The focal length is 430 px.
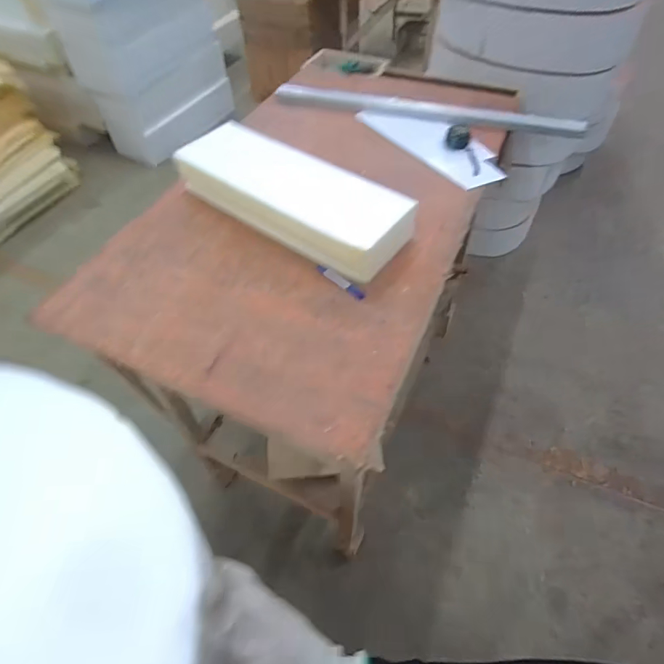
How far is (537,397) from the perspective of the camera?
1481 millimetres

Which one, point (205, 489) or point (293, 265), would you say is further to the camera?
point (205, 489)

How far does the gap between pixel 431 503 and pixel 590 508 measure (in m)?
0.484

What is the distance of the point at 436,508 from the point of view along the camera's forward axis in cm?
126.0

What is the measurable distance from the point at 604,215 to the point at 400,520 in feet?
5.418

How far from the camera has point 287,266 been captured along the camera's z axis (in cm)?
92.3

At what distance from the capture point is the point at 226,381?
30.62 inches

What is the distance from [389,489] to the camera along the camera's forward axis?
1.267m

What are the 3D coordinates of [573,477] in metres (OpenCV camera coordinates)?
(0.757, 0.457, 1.350)

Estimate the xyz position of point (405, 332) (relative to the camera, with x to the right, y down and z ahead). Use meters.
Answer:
(0.139, 0.001, 0.818)

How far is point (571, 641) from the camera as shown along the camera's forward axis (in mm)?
1096

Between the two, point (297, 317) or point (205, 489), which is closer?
point (297, 317)

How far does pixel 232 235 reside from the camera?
99.1cm

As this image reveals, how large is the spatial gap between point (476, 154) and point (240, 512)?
48.46 inches

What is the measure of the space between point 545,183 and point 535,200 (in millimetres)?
134

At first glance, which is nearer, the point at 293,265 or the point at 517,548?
the point at 293,265

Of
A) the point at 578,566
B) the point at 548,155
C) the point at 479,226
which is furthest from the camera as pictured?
the point at 479,226

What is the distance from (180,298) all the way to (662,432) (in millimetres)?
1660

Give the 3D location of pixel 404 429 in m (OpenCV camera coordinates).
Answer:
(0.219, 0.295, 1.301)

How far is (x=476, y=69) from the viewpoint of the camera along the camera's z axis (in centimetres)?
159.2

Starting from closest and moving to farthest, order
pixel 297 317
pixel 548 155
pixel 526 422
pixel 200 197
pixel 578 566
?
pixel 297 317, pixel 200 197, pixel 578 566, pixel 526 422, pixel 548 155

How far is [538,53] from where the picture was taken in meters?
1.501

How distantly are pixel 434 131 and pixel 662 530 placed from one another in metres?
1.321
